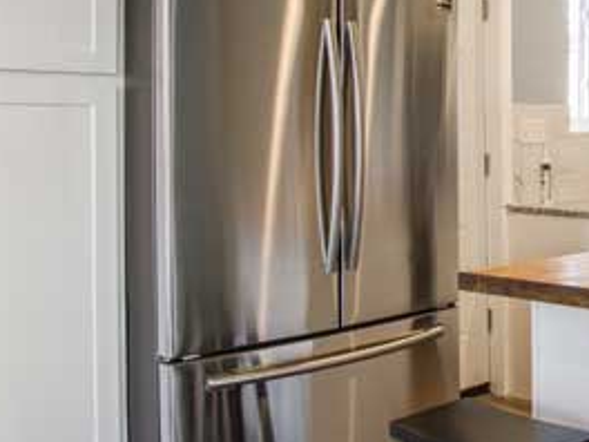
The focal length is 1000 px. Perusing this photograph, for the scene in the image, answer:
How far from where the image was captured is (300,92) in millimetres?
2793

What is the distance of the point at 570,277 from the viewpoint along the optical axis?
7.16 ft

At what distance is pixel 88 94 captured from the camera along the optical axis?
8.65ft

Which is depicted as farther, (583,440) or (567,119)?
(567,119)

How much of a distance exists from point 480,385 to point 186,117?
268 centimetres

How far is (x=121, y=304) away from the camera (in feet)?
8.89

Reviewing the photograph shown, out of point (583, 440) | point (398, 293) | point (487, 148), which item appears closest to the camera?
point (583, 440)

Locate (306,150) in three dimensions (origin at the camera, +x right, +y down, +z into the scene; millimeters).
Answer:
(37, -196, 2810)

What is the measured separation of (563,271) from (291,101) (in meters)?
0.91

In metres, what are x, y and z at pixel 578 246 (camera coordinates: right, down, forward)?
(1.31, 0.12, 4.46)

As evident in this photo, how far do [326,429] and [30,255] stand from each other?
96 cm

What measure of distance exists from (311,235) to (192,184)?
410 millimetres

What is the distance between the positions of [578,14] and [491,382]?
2.07m

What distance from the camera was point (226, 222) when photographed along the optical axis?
266 cm

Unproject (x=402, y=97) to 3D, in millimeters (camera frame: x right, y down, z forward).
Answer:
(333, -380, 3055)

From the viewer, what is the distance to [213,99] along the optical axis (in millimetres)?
2629

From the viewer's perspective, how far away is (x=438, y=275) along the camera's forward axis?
10.4ft

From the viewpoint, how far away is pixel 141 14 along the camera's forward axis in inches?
104

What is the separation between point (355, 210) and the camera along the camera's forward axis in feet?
9.60

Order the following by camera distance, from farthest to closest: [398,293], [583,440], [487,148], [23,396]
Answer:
[487,148] > [398,293] > [23,396] > [583,440]

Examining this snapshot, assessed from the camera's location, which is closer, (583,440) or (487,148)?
(583,440)

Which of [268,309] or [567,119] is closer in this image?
[268,309]

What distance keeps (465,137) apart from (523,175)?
1.35 ft
